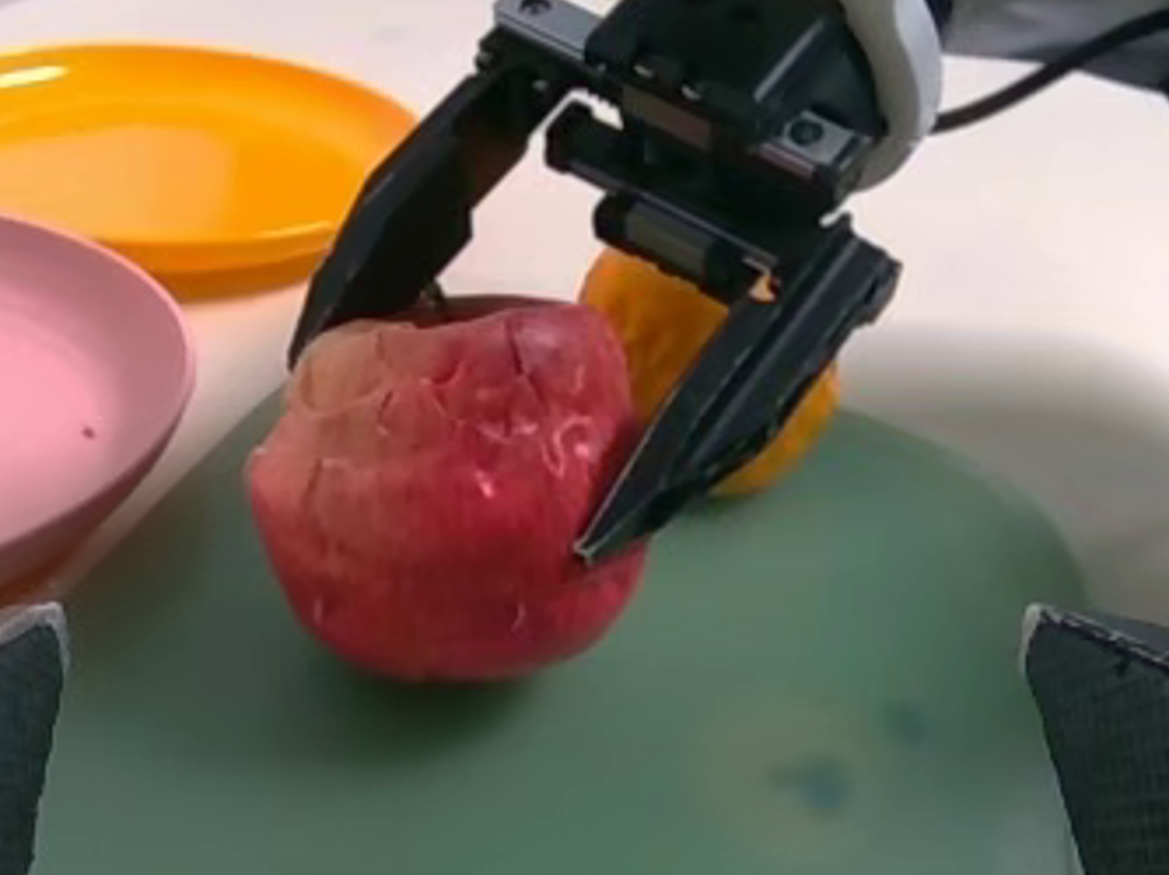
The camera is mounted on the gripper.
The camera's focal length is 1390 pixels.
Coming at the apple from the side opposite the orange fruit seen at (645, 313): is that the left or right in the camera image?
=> left
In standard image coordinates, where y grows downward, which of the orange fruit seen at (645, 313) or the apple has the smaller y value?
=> the orange fruit
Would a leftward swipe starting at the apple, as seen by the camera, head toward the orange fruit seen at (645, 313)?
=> no
